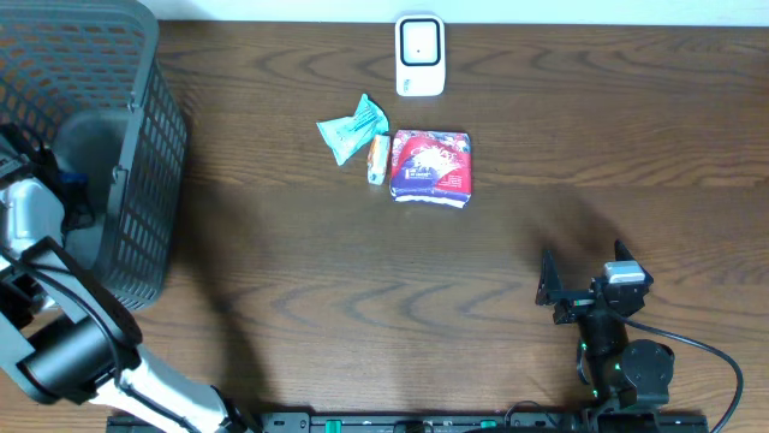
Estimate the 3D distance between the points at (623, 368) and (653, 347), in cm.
4.3
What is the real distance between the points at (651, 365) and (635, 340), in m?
0.029
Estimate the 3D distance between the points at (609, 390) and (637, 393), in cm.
7.7
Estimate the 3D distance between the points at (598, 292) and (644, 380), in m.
0.136
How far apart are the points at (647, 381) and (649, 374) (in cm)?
0.9
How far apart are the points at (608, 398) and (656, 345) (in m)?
0.103
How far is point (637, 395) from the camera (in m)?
0.582
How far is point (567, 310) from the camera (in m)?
0.692
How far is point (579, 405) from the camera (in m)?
0.718
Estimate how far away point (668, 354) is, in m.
0.599
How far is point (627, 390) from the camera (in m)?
0.607
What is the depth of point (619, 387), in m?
0.625
